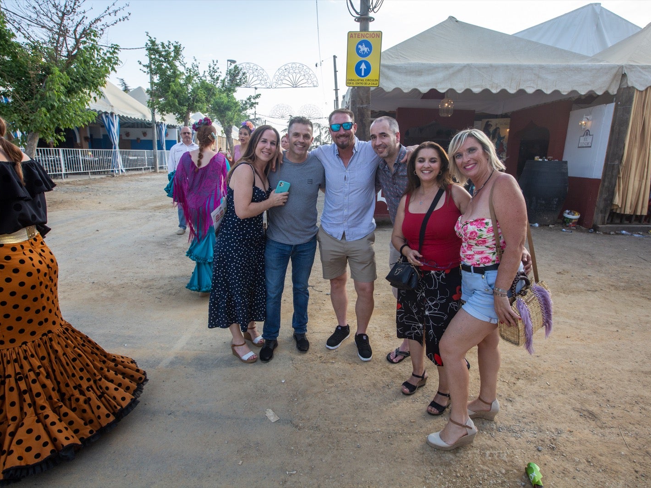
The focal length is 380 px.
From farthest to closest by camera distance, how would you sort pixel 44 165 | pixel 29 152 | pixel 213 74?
pixel 213 74 → pixel 44 165 → pixel 29 152

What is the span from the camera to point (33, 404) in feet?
6.53

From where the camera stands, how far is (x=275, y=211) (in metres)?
2.95

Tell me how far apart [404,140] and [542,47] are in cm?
364

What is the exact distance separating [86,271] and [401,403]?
437cm

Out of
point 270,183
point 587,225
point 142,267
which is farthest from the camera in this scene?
point 587,225

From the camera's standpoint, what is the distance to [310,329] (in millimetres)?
3559

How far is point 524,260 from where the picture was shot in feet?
6.95

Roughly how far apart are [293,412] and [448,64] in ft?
19.6

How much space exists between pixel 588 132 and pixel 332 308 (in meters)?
7.13

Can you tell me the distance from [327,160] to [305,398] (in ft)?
5.74

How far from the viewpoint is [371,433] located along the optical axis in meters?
2.24

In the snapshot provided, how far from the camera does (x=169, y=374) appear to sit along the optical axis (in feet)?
9.29

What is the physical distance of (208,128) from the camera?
4.00 metres

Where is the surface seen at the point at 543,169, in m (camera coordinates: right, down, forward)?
(4.42, -1.51, 7.64)

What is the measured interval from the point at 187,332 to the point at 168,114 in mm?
23268

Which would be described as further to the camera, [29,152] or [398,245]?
[29,152]

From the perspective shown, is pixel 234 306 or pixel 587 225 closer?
pixel 234 306

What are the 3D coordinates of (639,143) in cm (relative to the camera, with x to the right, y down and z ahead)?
(594, -190, 708)

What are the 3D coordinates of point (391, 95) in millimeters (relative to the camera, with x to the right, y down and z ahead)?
(1552, -3487, 8922)

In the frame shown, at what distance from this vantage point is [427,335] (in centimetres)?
228

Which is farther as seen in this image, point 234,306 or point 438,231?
point 234,306

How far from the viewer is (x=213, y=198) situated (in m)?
4.03
